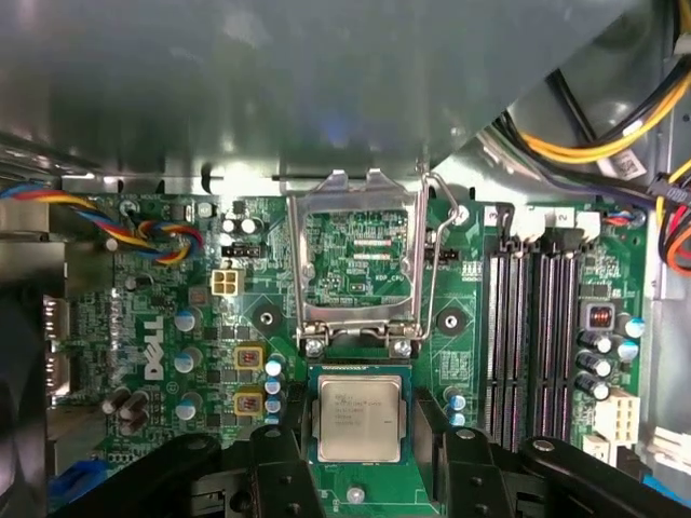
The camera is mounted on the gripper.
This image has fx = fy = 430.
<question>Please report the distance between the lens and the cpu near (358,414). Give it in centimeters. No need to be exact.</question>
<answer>16</answer>
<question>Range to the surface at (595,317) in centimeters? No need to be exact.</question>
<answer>17</answer>
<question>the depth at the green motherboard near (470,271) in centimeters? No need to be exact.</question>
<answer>17</answer>
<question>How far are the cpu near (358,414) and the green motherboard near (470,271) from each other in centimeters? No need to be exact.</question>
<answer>7</answer>
